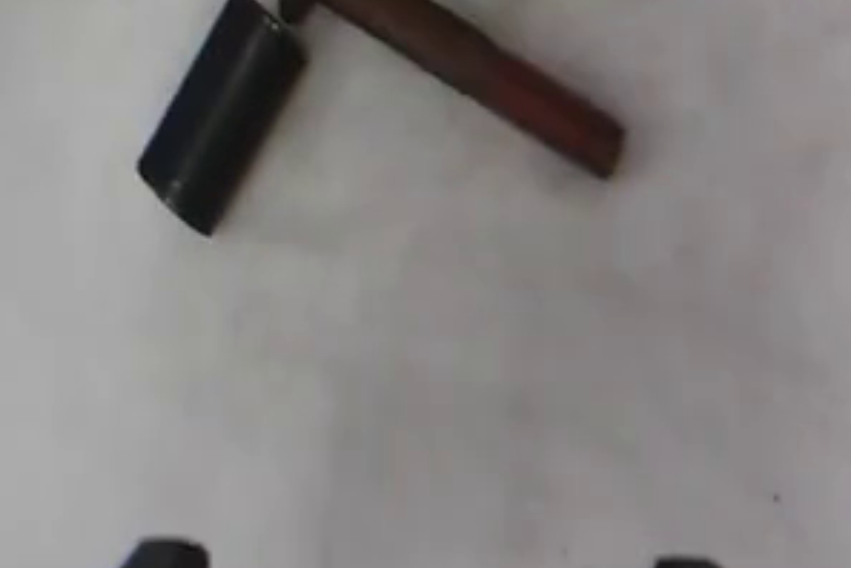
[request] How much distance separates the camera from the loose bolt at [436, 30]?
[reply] Roughly 8.6 in.
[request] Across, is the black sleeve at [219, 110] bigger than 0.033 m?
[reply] no
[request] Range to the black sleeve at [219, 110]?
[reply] Roughly 8.9 in from the viewpoint.
